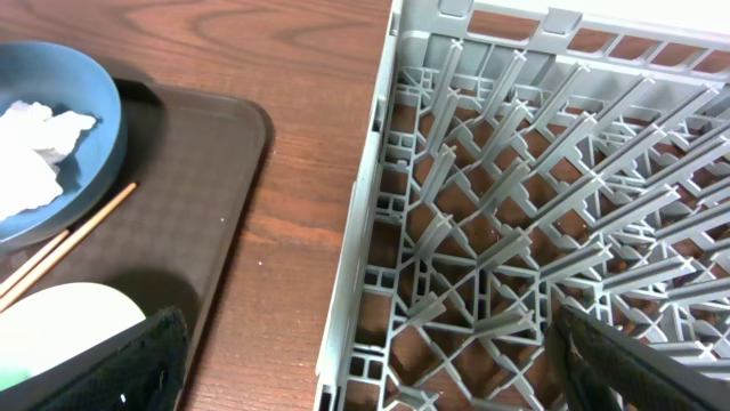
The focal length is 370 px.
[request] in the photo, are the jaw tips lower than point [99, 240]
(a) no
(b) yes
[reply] (b)
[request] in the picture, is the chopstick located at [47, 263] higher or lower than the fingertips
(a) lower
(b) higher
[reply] (b)
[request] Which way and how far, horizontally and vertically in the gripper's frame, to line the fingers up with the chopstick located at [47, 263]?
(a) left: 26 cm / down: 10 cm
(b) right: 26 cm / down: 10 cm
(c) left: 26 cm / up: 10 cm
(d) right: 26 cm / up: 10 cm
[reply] (a)
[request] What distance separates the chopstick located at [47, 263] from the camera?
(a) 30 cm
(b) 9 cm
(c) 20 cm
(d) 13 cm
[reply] (a)
